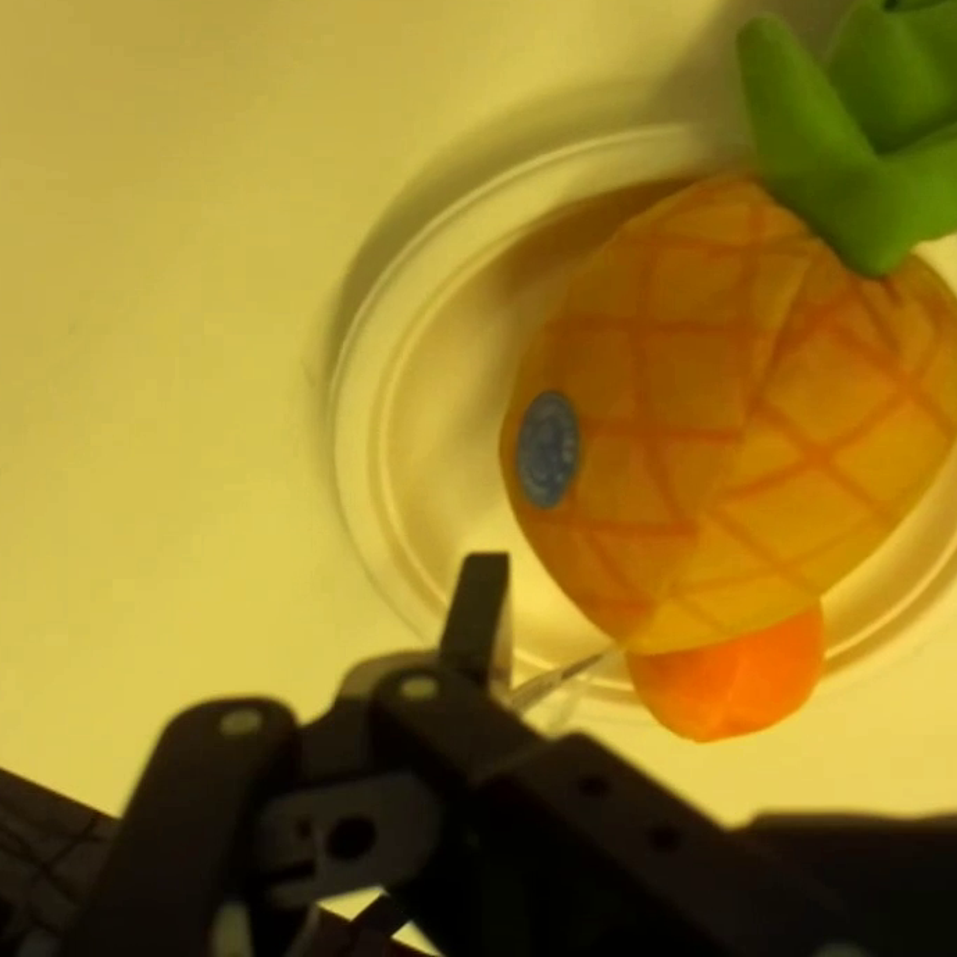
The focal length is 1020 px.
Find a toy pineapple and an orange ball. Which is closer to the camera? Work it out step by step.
Toy pineapple: pixel (736, 417), depth ≈ 17.1 cm
Orange ball: pixel (718, 691), depth ≈ 25.5 cm
Compare the depths: 17.1 < 25.5
Answer: toy pineapple
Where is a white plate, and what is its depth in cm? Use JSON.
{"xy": [464, 295], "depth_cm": 23.9}
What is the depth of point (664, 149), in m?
0.213
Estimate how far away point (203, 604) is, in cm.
30.3
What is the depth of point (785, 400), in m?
0.170
